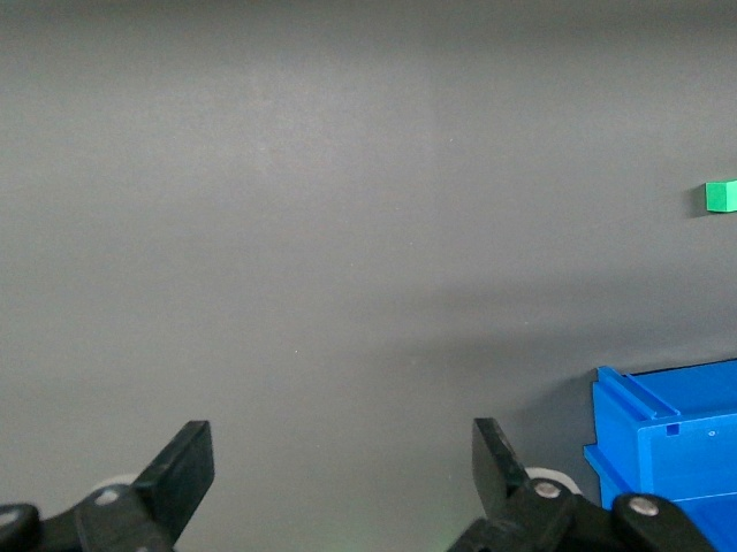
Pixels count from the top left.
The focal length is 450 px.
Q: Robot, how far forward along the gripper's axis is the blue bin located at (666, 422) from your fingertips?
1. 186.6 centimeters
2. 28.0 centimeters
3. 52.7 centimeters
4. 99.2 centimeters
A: 2
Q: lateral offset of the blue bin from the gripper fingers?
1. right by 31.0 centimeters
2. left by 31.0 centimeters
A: 1
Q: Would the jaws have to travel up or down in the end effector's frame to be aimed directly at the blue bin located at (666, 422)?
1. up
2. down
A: 2
